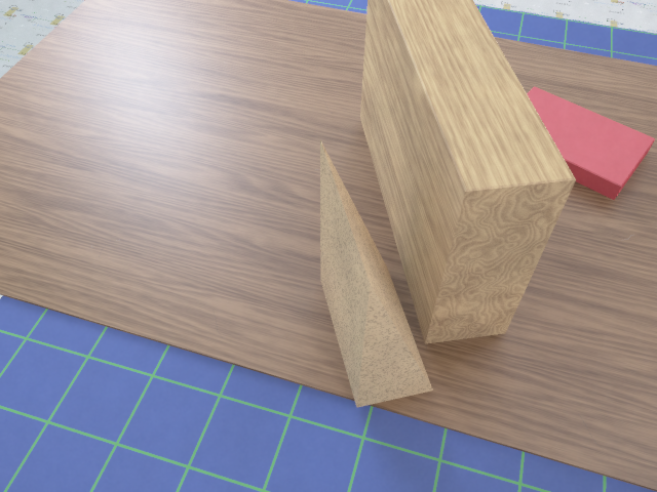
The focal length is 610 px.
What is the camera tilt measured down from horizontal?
Around 51 degrees.
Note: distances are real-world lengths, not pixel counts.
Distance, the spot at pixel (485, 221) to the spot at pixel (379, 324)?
Around 75 millimeters.
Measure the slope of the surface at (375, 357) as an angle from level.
Around 90 degrees.
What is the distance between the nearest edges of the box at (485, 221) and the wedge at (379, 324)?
Around 6 millimeters.
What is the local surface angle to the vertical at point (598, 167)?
Around 90 degrees.
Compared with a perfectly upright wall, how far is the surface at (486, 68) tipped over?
Around 90 degrees.
